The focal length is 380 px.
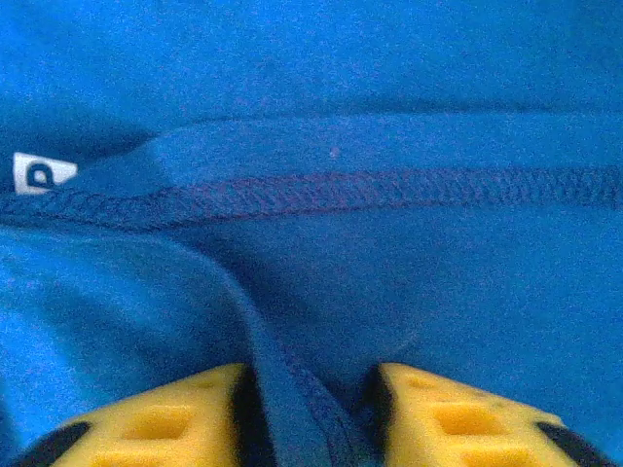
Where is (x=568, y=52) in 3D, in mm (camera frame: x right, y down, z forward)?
(58, -42, 86)

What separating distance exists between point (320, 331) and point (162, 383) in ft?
0.127

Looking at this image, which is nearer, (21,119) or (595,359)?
(21,119)

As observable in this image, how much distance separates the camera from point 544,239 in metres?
0.089

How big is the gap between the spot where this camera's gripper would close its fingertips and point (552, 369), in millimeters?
61

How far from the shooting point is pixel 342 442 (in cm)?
8.0

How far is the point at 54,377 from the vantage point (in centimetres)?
8.2

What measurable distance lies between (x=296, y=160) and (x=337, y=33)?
2.9 centimetres

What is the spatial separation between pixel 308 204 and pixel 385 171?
1.7 cm

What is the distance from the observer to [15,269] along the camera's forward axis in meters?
0.076

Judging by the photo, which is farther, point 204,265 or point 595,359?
point 595,359

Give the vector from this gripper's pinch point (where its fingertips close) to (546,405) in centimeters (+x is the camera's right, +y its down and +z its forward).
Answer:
(6.1, 0.9, 0.6)

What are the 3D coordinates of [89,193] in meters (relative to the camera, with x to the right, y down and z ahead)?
(-0.043, -0.009, 0.074)

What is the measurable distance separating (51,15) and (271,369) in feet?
0.273

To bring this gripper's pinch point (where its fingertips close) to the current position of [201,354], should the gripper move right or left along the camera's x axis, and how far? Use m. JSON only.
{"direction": "left", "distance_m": 0.025}

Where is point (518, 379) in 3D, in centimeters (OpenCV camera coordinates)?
(5.3, 3.6, 9.7)

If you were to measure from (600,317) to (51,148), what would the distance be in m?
0.133

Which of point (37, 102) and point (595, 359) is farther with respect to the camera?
point (595, 359)

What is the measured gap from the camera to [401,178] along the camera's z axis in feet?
0.260

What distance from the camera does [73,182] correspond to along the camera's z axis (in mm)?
74

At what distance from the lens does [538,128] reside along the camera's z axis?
85 mm

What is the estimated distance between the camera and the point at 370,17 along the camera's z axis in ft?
0.264

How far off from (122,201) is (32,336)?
3.5 cm

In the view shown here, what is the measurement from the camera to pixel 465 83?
0.082 metres
